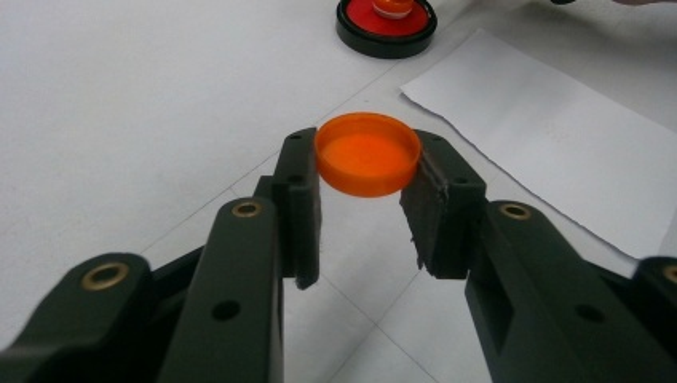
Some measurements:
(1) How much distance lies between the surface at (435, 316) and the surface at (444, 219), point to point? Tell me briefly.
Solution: Approximately 7.4 centimeters.
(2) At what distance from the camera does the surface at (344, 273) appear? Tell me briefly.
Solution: Looks like 14.8 centimeters.
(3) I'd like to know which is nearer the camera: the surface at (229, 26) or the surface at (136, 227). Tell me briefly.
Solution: Should be the surface at (136, 227).
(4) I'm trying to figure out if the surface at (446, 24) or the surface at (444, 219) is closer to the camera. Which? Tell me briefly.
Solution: Going with the surface at (444, 219).
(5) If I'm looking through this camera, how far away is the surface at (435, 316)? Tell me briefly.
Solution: Roughly 14.1 centimeters from the viewpoint.
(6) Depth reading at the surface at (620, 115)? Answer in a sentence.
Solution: That's 21.2 centimeters.
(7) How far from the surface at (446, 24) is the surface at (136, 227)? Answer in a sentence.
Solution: The distance is about 24.1 centimeters.
